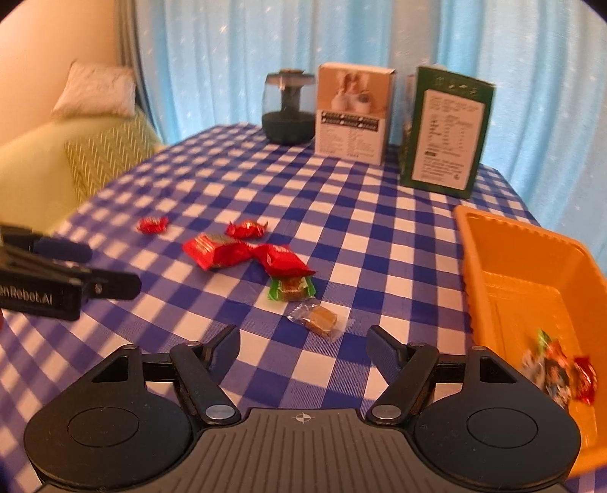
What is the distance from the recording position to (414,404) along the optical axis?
6.0 cm

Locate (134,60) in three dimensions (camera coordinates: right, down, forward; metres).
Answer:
(-0.853, -1.030, 0.978)

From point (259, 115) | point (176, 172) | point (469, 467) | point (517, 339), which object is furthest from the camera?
point (259, 115)

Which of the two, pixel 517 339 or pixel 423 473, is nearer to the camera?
pixel 423 473

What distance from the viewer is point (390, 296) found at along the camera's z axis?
263 millimetres

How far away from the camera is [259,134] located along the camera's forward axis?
646 millimetres

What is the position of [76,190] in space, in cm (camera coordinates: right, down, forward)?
(-101.9, -32.7, 95.4)

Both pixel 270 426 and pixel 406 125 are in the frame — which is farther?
pixel 406 125

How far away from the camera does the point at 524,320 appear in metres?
0.231

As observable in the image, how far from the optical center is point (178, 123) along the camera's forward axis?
3.839ft

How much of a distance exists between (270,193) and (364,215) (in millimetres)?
139

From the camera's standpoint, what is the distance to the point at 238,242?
0.286 metres

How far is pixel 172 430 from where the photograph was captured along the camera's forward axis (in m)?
0.048

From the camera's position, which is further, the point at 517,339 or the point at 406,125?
the point at 406,125

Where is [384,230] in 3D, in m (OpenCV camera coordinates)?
(0.102, -0.041, 0.342)

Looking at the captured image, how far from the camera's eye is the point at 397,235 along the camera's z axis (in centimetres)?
33.3

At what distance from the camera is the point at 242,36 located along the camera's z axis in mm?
741

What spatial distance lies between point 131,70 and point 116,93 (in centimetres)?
21.2

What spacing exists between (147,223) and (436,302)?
34.9 centimetres

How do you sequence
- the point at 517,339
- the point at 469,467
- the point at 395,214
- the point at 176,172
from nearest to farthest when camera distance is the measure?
the point at 469,467 → the point at 517,339 → the point at 395,214 → the point at 176,172

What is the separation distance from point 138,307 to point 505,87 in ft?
2.647

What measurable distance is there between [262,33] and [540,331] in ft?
3.375

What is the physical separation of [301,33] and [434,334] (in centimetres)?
85.8
